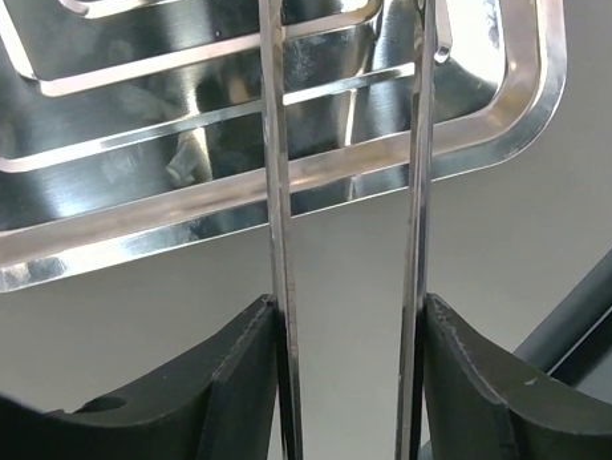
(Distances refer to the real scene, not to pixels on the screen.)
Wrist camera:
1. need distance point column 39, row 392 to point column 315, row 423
4.7 inches
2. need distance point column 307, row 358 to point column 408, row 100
4.6 inches
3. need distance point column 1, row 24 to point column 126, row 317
4.5 inches
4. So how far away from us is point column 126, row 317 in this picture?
8.6 inches
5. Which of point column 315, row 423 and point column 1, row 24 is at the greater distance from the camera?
Point column 315, row 423
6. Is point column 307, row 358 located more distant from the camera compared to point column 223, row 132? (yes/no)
Yes
